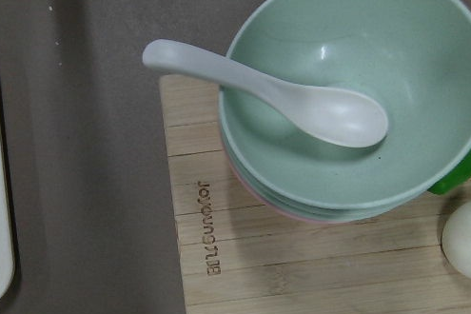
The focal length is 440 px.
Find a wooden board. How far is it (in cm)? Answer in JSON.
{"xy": [297, 301], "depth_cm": 33.1}
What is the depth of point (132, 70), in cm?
35.0
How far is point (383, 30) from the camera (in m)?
0.260
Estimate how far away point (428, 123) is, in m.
0.252
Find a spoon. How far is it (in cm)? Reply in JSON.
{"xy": [342, 116], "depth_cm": 27.1}
